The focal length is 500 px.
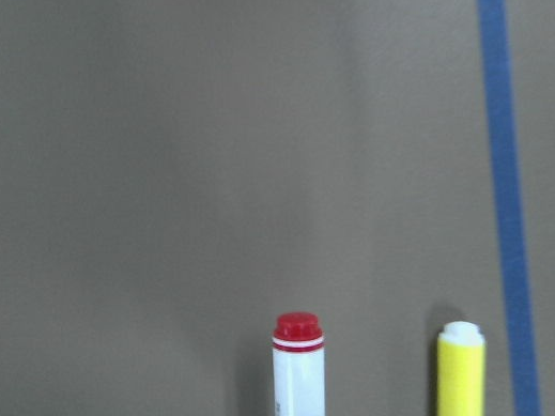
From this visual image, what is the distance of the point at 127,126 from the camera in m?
0.20

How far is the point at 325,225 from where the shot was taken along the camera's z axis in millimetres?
206

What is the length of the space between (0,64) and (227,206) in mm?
111

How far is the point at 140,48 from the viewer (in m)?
0.20

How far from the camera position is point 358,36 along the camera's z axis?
206 millimetres

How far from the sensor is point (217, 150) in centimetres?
20.2

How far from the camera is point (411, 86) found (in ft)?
0.68

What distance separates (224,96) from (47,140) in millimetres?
76

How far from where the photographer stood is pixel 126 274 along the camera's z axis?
20.4cm

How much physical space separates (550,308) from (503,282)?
0.02 m

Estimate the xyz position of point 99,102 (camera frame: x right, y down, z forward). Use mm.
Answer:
(-73, -44, 203)

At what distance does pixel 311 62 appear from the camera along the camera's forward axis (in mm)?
204

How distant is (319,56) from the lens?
0.20m

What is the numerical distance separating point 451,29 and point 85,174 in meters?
0.16

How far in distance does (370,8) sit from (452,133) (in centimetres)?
6.2

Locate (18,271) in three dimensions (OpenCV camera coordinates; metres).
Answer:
(-0.108, 0.026, 0.205)

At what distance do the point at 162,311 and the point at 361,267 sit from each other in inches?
3.34

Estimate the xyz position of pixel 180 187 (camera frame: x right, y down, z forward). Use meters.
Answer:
(-0.040, -0.008, 0.202)
